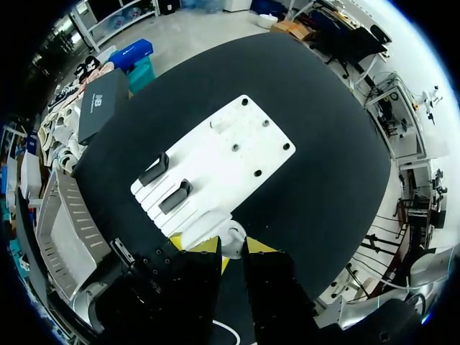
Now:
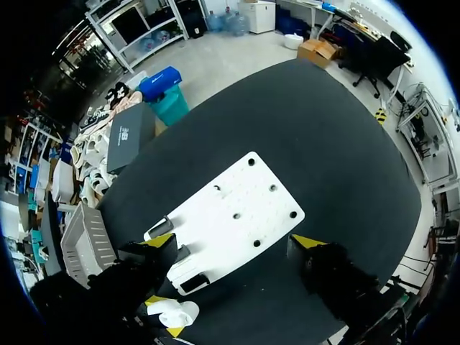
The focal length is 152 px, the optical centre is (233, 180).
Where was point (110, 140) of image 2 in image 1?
[81, 110]
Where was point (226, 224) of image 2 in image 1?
[226, 157]
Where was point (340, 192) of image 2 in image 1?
[321, 134]
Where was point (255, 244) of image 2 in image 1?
[256, 174]
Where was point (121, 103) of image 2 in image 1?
[92, 75]
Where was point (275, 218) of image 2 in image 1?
[271, 150]
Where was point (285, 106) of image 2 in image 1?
[269, 65]
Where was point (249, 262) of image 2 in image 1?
[251, 196]
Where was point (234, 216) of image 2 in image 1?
[234, 147]
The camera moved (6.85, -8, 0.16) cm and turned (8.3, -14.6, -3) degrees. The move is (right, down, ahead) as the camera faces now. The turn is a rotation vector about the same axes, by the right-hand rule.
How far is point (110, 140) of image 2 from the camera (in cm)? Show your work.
Same point in image 1: (81, 110)
Lens distortion: too large to triangulate
Depth ≈ 52.3 cm
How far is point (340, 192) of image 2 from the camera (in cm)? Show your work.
Same point in image 1: (321, 134)
Lens distortion: too large to triangulate
Depth ≈ 25.0 cm
